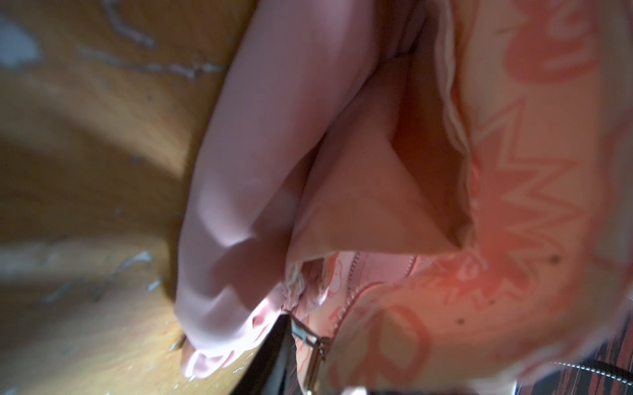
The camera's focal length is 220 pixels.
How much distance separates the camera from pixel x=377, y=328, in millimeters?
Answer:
I'd say 71mm.
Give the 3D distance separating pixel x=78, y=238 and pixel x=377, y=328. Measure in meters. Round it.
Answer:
Best guess: 0.08m.
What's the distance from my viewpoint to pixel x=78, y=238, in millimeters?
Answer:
About 43mm from the camera.
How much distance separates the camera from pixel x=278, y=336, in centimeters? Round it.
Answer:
Somewhere near 7cm.
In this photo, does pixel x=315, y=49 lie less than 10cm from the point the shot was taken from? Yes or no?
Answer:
yes
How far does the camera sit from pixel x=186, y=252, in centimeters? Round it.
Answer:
Somewhere near 6cm.
